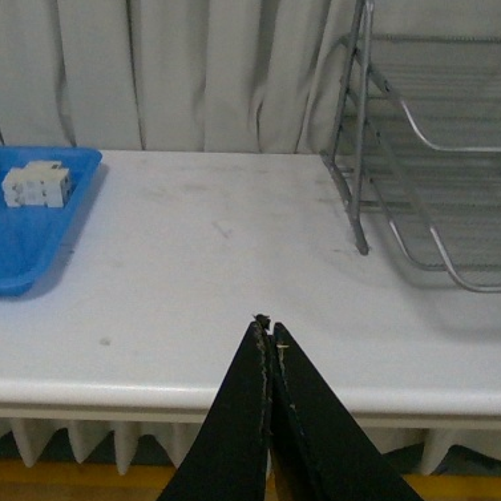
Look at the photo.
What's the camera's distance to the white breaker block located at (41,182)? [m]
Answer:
The depth is 0.658 meters.
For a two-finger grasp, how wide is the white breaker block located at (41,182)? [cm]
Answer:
I'd say 8.2 centimeters.
